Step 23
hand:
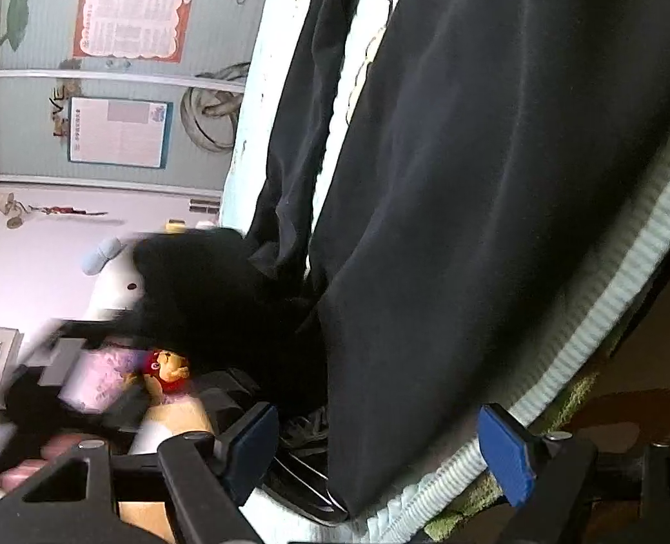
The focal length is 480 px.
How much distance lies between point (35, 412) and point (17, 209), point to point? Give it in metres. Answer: About 2.57 m.
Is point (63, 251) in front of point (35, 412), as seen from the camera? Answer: Nope.
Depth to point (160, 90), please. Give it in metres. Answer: About 2.35 m.
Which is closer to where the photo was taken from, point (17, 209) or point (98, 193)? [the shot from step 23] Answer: Point (17, 209).
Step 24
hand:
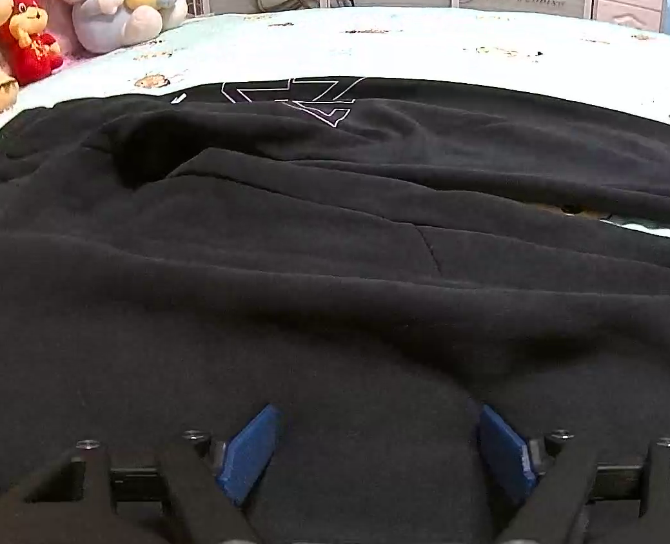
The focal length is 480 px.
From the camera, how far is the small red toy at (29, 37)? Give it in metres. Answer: About 0.97 m.
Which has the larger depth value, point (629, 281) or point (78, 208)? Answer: Point (78, 208).
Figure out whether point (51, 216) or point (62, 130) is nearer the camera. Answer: Point (51, 216).
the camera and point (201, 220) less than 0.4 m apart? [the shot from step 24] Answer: Yep.
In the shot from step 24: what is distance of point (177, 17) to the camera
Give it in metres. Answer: About 1.31 m.
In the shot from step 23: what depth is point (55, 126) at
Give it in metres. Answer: About 2.31 m.
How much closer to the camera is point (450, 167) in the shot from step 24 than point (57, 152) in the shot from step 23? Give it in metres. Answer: 2.14 m.
